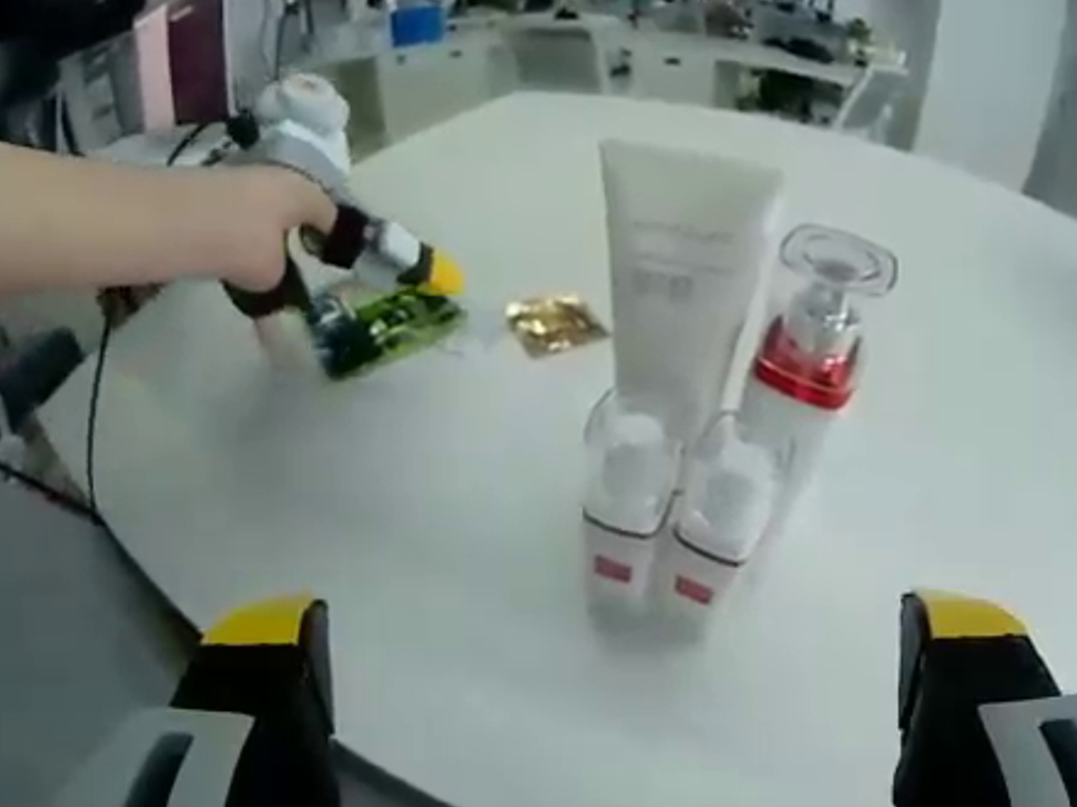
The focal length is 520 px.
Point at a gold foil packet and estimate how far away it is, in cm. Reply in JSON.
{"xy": [549, 324], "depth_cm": 39.6}
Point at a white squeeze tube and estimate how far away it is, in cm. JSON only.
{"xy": [689, 216], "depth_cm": 16.1}
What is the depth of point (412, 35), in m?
2.39
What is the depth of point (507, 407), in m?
0.33
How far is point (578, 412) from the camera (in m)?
0.33
